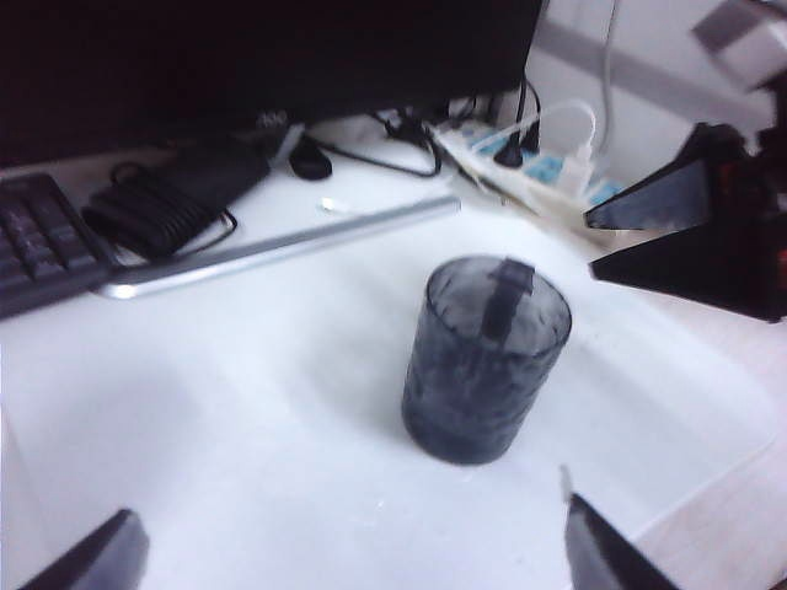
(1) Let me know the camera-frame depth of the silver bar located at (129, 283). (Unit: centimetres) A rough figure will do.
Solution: 37 centimetres
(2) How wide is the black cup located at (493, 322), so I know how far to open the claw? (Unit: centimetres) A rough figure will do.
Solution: 7 centimetres
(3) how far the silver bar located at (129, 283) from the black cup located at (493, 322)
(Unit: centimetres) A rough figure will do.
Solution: 24 centimetres
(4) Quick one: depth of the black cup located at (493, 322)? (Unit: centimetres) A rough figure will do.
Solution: 31 centimetres
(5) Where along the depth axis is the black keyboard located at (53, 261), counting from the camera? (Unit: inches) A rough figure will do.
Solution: 14 inches
